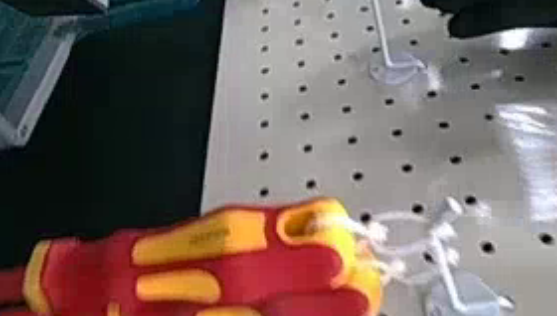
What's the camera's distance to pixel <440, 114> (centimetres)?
26.9 centimetres

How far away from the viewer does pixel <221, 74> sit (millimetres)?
350 millimetres

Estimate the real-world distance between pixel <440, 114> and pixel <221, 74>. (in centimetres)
17.3 centimetres

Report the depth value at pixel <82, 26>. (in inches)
14.7 inches

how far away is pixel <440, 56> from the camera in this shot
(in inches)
11.9 inches

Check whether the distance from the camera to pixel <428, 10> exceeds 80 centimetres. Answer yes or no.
no

